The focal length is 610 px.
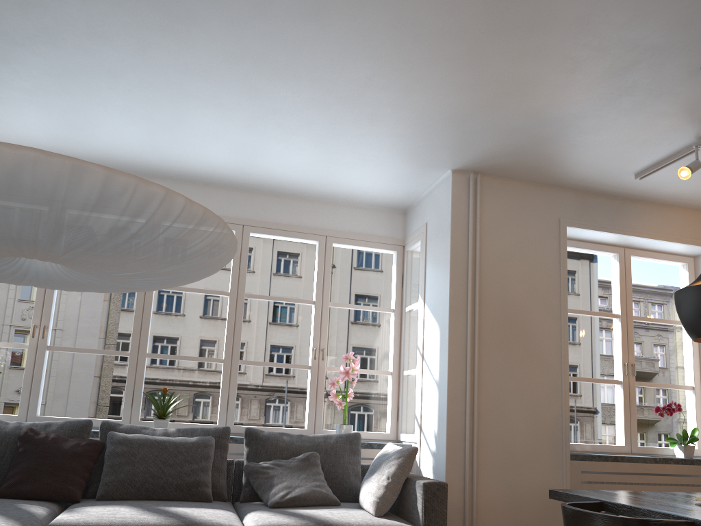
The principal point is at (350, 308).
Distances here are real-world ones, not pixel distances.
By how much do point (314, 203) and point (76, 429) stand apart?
2.53 meters

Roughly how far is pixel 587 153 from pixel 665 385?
209 cm

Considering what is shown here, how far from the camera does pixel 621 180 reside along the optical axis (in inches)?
174

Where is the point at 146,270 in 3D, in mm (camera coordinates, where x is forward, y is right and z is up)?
(2209, -746, 140)

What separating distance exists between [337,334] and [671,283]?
1453 inches

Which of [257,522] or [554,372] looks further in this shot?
[554,372]

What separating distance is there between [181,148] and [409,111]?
66.1 inches

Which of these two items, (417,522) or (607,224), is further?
(607,224)

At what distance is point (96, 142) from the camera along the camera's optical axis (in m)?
4.25

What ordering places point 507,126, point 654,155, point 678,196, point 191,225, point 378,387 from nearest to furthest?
point 191,225, point 507,126, point 654,155, point 678,196, point 378,387

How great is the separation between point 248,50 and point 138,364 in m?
2.48

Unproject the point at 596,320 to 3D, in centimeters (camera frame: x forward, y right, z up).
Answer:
(5036, 2047, -102)

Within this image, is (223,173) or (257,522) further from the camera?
(223,173)

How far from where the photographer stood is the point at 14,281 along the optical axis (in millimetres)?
2466

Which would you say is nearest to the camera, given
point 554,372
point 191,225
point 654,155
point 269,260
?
point 191,225

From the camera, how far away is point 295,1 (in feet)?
8.88

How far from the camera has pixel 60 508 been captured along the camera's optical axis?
11.2 feet

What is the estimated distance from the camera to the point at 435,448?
13.8 feet

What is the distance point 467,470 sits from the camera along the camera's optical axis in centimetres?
402

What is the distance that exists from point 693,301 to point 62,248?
8.53 feet

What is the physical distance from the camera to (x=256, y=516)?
3320 millimetres

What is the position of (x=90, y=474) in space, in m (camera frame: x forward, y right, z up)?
(3.79, -1.63, -1.04)

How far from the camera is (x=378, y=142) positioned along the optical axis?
4031 millimetres
